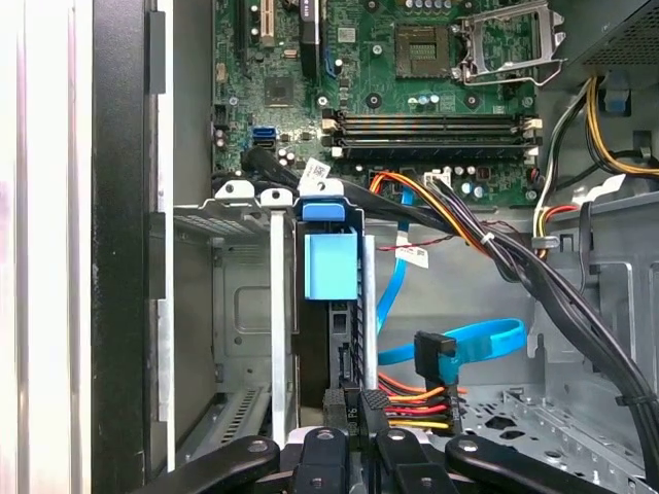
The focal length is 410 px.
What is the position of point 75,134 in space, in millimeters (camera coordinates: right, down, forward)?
(-198, -93, 319)

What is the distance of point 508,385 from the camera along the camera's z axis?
32.1 centimetres

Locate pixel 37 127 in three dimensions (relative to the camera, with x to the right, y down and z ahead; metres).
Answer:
(-0.228, -0.098, 0.318)

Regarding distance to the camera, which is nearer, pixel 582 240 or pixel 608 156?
pixel 582 240

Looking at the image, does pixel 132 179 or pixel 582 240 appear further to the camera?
pixel 582 240

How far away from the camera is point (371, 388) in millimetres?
169

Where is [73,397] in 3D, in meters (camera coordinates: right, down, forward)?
(-0.195, 0.113, 0.311)

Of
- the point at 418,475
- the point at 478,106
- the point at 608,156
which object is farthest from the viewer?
the point at 478,106

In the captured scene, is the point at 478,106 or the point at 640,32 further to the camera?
the point at 478,106

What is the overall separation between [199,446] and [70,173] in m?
0.240

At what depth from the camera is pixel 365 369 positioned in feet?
0.560

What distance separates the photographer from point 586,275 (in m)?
0.237

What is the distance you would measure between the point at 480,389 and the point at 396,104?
23.0cm

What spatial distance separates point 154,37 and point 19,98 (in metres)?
0.250

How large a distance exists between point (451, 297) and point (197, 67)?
248 millimetres

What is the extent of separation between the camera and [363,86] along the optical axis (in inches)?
12.11

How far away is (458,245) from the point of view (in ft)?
1.065

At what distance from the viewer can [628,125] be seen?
0.323 meters

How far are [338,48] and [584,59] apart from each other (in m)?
0.172

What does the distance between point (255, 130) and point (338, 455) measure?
0.807 feet

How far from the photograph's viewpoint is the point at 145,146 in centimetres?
14.5

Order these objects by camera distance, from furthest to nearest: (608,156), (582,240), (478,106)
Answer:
(478,106)
(608,156)
(582,240)

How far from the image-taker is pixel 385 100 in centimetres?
30.8
